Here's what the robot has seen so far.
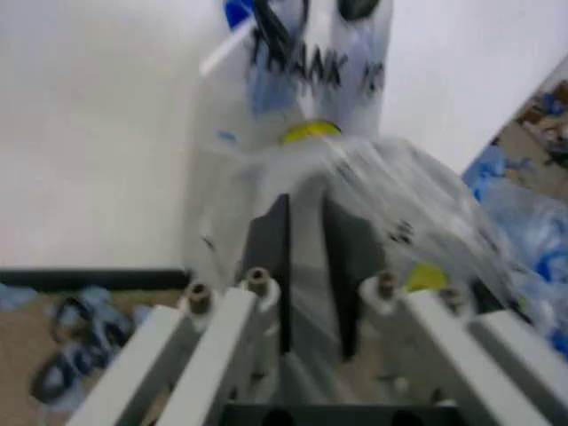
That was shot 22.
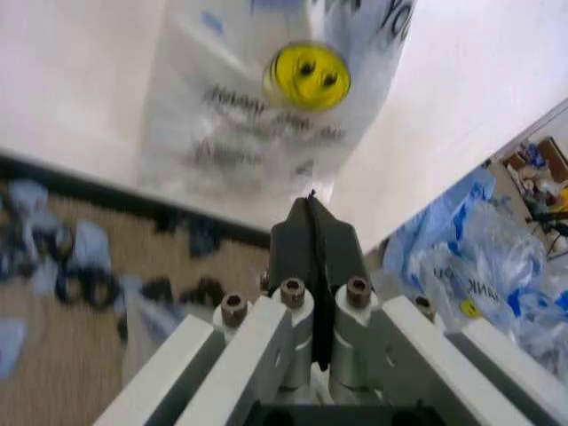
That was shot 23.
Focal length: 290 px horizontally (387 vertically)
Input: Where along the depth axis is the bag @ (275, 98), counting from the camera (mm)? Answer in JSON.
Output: {"result_mm": 341}
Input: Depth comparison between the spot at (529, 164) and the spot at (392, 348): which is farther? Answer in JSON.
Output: {"result": "spot at (529, 164)"}
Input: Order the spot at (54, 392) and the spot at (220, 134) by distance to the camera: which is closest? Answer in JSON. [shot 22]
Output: {"result": "spot at (220, 134)"}
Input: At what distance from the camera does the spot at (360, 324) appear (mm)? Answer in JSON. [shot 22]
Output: {"result_mm": 95}
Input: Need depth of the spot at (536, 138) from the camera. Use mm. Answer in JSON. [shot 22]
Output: {"result_mm": 2925}
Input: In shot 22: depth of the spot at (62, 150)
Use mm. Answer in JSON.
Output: {"result_mm": 354}
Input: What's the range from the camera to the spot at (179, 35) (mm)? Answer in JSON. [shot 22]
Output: {"result_mm": 315}
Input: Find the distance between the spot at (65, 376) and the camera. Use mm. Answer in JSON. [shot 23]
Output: {"result_mm": 391}
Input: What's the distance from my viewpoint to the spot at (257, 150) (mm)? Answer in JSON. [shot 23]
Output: {"result_mm": 388}
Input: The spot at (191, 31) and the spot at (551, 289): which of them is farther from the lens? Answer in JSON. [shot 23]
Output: {"result": "spot at (551, 289)"}
